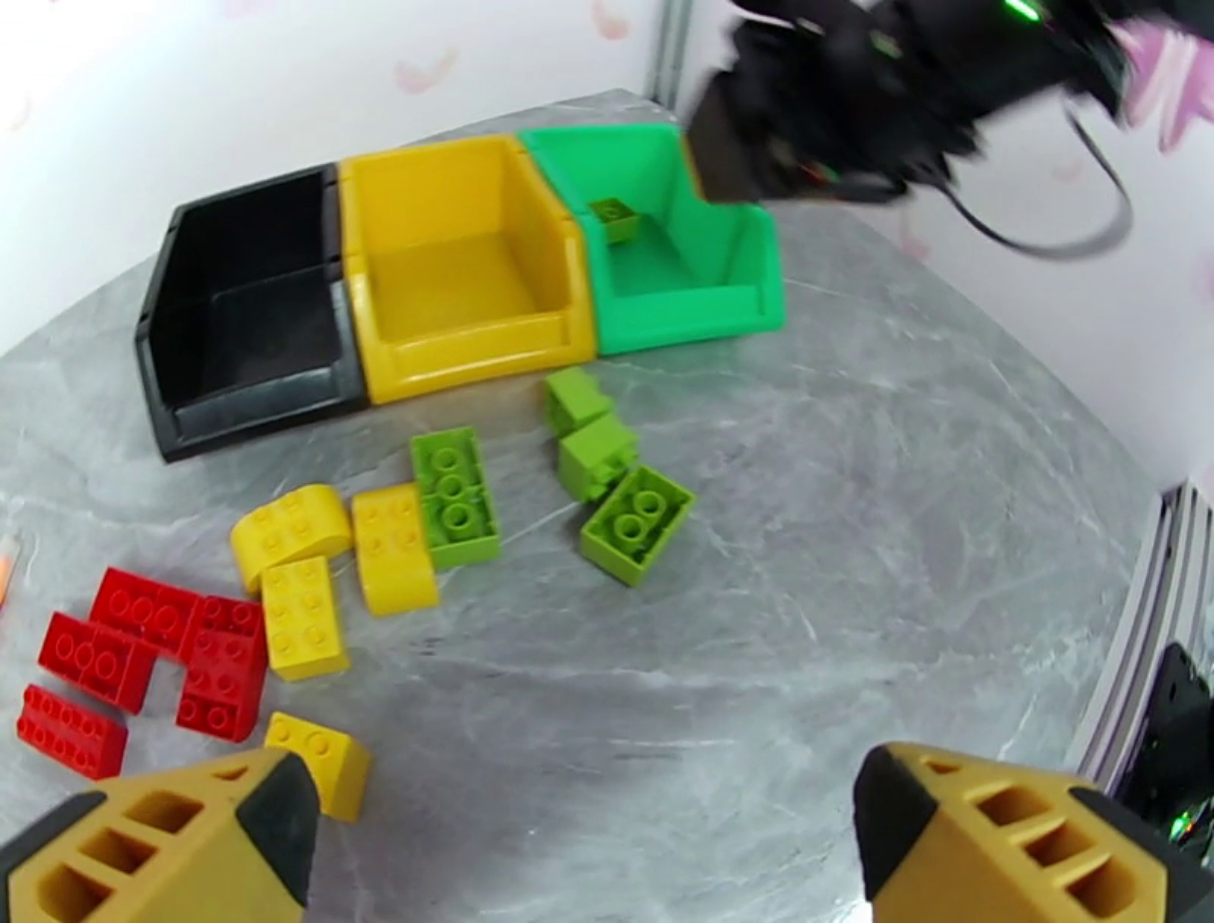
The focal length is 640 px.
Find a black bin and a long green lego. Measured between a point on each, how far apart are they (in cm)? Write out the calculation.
Black bin: pixel (246, 351), depth ≈ 35.4 cm
Long green lego: pixel (625, 536), depth ≈ 29.1 cm
Difference in the image plane ≈ 25.5 cm
Depth difference = 35.4 - 29.1 = 6.3 cm
Total distance = sqrt(difference in the image plane^2 + depth difference^2) = sqrt(25.5^2 + 6.3^2) = 26.3 cm
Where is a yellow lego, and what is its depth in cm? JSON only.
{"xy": [305, 524], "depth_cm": 27.0}
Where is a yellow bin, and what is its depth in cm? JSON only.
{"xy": [462, 248], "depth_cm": 42.3}
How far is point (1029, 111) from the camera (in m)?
0.368
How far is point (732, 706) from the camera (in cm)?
25.8
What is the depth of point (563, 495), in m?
0.314
